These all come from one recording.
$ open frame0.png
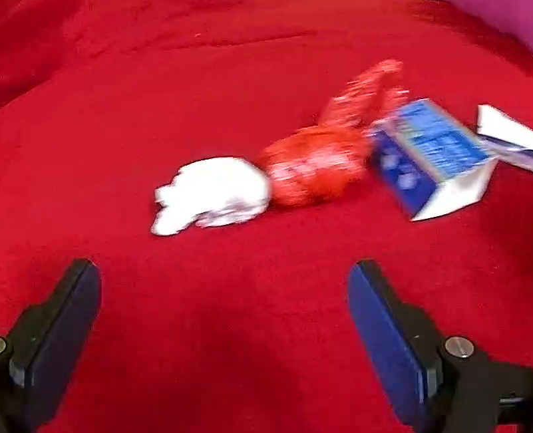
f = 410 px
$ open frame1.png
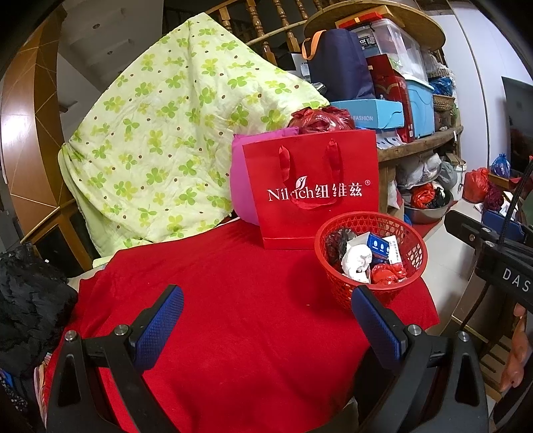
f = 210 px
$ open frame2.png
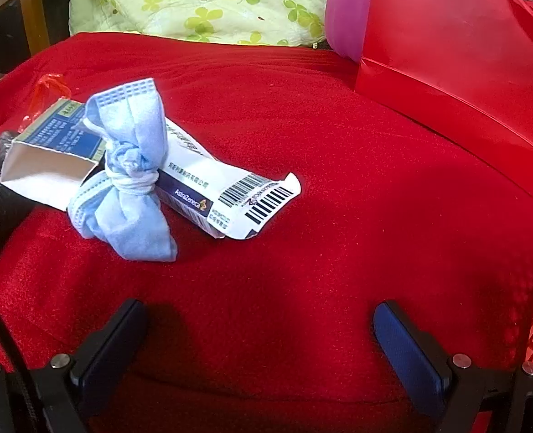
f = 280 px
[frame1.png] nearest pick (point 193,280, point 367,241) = Point 367,241.
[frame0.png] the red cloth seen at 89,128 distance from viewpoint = 377 millimeters.
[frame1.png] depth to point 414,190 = 1114 millimeters.
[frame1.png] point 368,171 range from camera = 458 millimeters.
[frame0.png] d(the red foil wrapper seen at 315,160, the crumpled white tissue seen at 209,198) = 77 millimeters.
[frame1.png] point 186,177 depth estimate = 1078 millimeters.
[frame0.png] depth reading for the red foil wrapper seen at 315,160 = 279 millimeters.
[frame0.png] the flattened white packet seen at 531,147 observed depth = 300 millimeters.
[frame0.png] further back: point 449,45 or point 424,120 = Point 449,45.
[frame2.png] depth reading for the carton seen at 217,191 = 114 millimeters.
